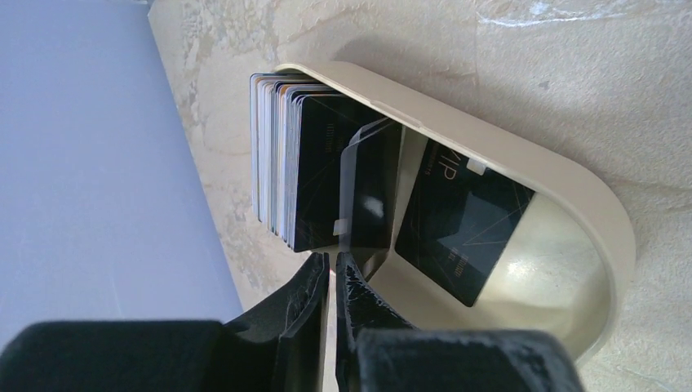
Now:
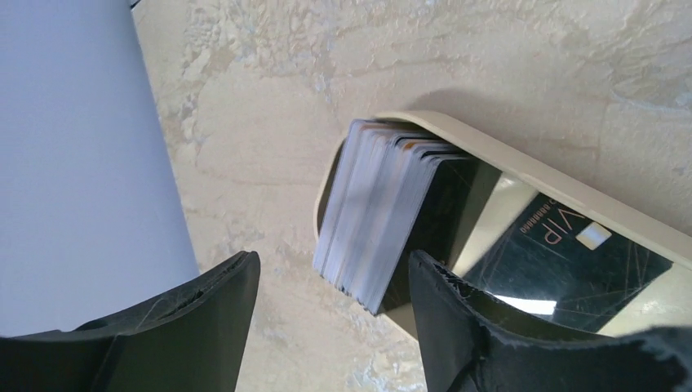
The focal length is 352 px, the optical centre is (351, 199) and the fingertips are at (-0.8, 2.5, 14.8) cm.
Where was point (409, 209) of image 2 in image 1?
[293, 149]
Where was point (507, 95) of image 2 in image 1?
[399, 36]
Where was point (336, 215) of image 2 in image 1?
[257, 164]
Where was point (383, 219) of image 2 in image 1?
[281, 162]
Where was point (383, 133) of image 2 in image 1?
[272, 82]
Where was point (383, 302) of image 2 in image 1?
[298, 238]
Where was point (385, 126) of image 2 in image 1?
[284, 77]
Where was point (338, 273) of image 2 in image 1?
[267, 215]
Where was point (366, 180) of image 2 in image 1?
[265, 127]
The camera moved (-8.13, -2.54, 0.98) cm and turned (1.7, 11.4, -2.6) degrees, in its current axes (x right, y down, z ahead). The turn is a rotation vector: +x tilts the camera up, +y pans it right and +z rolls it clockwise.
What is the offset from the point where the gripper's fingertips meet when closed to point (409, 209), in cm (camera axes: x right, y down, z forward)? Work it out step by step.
In image 1: (293, 149)
Lens distortion: small
Corrected for the turn = (293, 149) rotated by (-1.7, -11.4, 2.6) degrees = (220, 153)
Shift in x = 220 − 409 = -189 px
Pixels from centre = 220 − 351 = -131 px
Depth = (focal length × move right − pixels from centre × move ahead) / shift = (352 × (-8.13) − (-131) × 0.98) / (-189) = (-2861.76 − (-128.38)) / (-189) = -2733.38 / (-189) = 14.5 cm
Right of the camera = (x − centre x) × depth / focal length = (409 − 351) × 14.5 / 352 = 2.4 cm
Down from the camera = (y − centre y) × depth / focal length = (209 − 199) × 14.5 / 352 = 0.4 cm
Offset = (right, down, depth) − fingertips = (2.4, 0.4, 14.5) − (-0.8, 2.5, 14.8) = (3.2, -2.1, -0.3) cm
Between the fingers? maybe
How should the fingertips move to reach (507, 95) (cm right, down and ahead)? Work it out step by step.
In image 1: (399, 36)
Lens distortion: small
Corrected for the turn = (399, 36) rotated by (-1.7, -11.4, 2.6) degrees = (335, 51)
Shift in x = 335 − 507 = -172 px
Pixels from centre = 335 − 351 = -16 px
Depth = (focal length × move right − pixels from centre × move ahead) / shift = (352 × (-8.13) − (-16) × 0.98) / (-172) = (-2861.76 − (-15.68)) / (-172) = -2846.08 / (-172) = 16.5 cm
Right of the camera = (x − centre x) × depth / focal length = (507 − 351) × 16.5 / 352 = 7.3 cm
Down from the camera = (y − centre y) × depth / focal length = (95 − 199) × 16.5 / 352 = -4.9 cm
Offset = (right, down, depth) − fingertips = (7.3, -4.9, 16.5) − (-0.8, 2.5, 14.8) = (8.1, -7.4, 1.7) cm
Between the fingers? no
